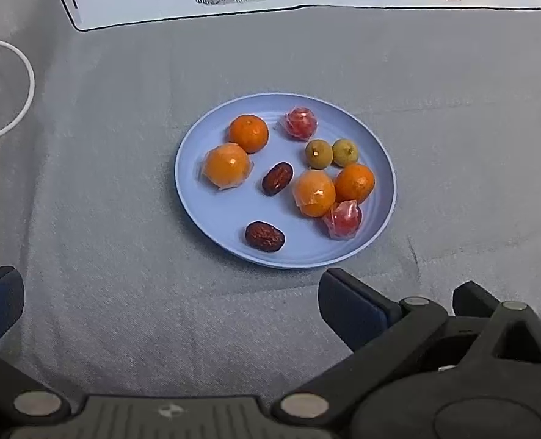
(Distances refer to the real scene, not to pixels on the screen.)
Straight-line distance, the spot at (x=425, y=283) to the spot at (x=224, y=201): 18.9 cm.
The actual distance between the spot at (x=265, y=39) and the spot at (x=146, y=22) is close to 16.4 cm.
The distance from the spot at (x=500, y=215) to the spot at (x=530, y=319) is 36.0 cm.
